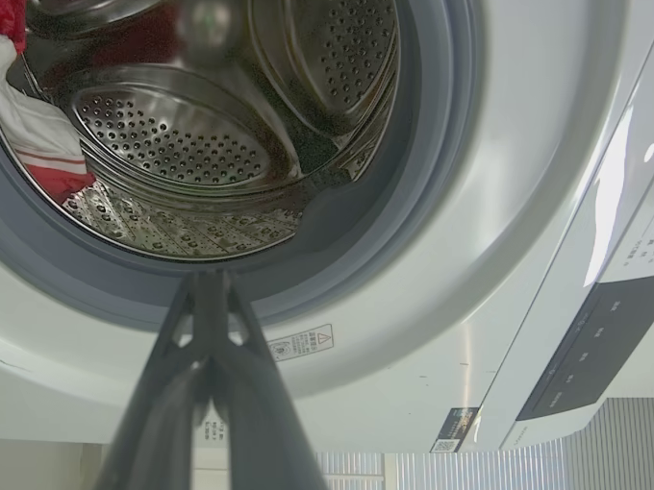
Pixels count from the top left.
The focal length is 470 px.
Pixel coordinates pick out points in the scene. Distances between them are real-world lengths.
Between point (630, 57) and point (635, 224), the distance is 11.8 cm.
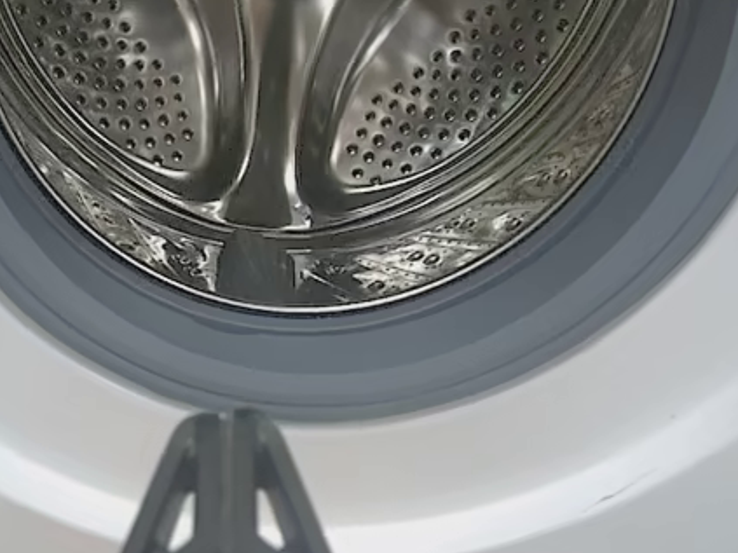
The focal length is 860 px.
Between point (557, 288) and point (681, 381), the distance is 7.7 cm.
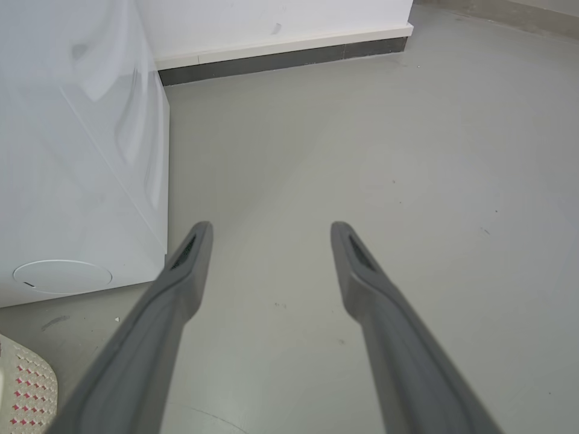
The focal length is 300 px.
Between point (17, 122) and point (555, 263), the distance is 71.3 cm.
